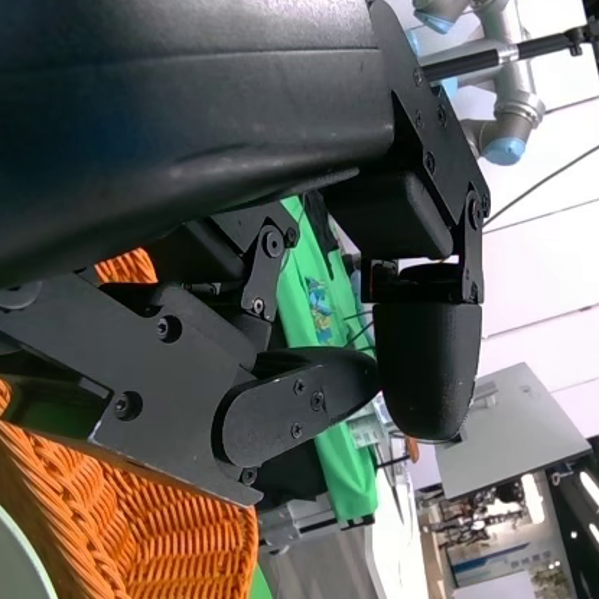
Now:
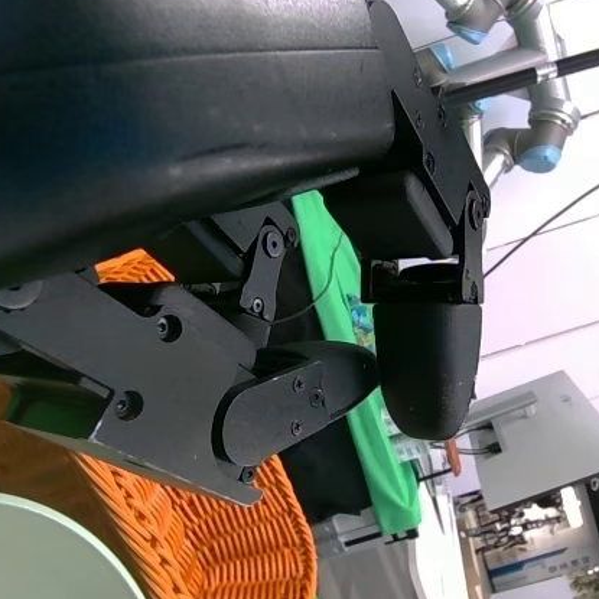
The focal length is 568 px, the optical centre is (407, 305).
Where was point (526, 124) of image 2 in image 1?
[491, 116]
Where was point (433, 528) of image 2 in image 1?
[392, 517]
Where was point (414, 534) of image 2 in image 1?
[371, 520]
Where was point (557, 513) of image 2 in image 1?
[519, 507]
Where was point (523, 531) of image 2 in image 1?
[485, 526]
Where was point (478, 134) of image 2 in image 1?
hidden
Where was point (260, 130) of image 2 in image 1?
on the gripper
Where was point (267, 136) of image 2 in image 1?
on the gripper
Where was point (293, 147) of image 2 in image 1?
on the gripper
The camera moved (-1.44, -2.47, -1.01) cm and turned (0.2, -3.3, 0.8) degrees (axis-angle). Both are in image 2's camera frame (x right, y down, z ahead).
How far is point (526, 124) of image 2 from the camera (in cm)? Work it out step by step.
Same point in image 1: (491, 116)
Lens distortion: small
Without the rotation = (491, 116) rotated by (-0.2, 3.3, -0.8) degrees = (522, 115)
Shift in y = 115 - 124 = -9 px, too small to triangulate
Estimated depth ≈ 171.1 cm
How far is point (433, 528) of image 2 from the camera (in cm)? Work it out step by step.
Same point in image 1: (392, 517)
Lens distortion: small
Without the rotation = (392, 517) rotated by (-0.2, 3.3, -0.8) degrees = (428, 519)
Shift in y = 519 - 528 = -9 px, too small to triangulate
Estimated depth ≈ 133.3 cm
